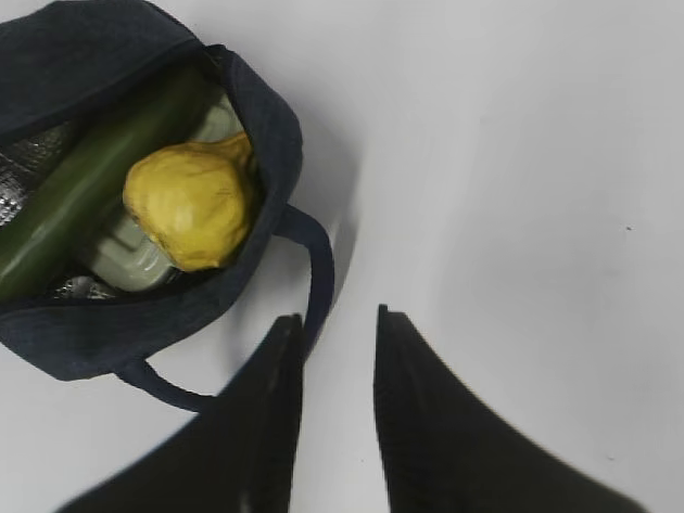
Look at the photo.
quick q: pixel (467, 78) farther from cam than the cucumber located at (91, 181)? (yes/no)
Yes.
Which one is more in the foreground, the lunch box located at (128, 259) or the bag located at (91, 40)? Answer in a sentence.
Comparing the lunch box located at (128, 259) with the bag located at (91, 40), the nearer to the camera is the bag.
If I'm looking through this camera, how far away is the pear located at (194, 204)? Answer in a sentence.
The scene depth at the pear located at (194, 204) is 25.5 cm.
